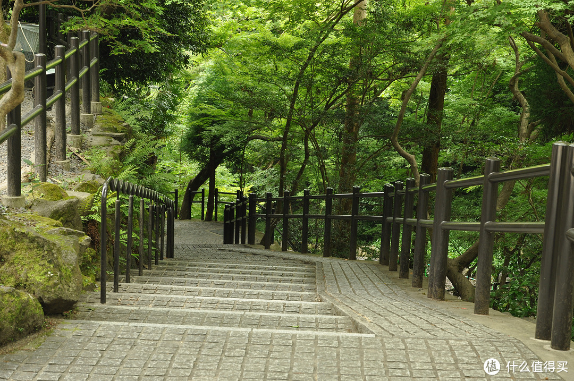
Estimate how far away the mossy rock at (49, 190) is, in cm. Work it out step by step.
Edges: (34, 188), (67, 196)
Actual span ≈ 36.0 cm
Apparent span = √((67 - 34)² + (196 - 188)²) = 34 px
Focal length ≈ 480 px
Distance = focal length × actual span / apparent span = 480 × 36.0 / 34 = 508.2 cm
